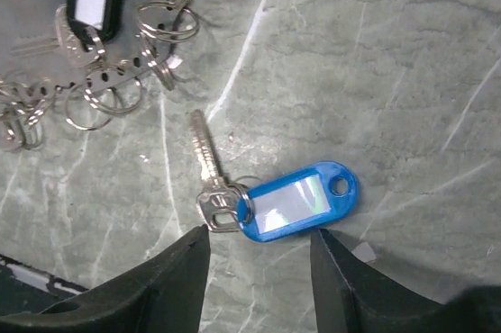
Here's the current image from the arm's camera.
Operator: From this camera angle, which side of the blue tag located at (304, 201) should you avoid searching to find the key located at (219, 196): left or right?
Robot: right
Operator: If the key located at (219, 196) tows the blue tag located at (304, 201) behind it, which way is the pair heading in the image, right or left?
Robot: left
